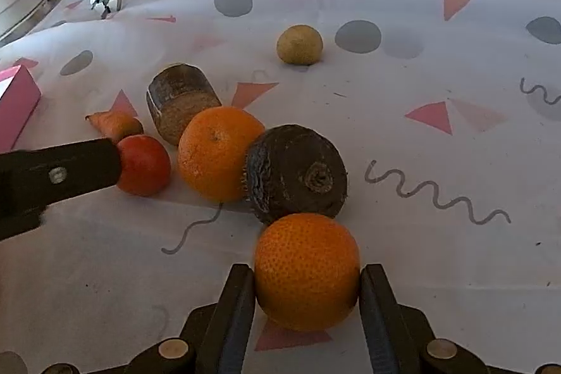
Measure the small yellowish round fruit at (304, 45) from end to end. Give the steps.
True size ≈ 2.8 cm
Opposite edges: (276, 45), (322, 45)
Size in pixels = 322 - 276 = 46 px
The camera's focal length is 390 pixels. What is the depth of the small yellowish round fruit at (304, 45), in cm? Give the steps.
Depth = focal length · true size / size in pixels = 390 · 2.8 / 46 = 23.7 cm
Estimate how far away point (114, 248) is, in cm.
15.5
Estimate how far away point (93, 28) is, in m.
0.271
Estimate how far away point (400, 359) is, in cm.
7.5
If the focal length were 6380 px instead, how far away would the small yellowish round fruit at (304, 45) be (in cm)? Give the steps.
Depth = focal length · true size / size in pixels = 6380 · 2.8 / 46 = 388.3 cm
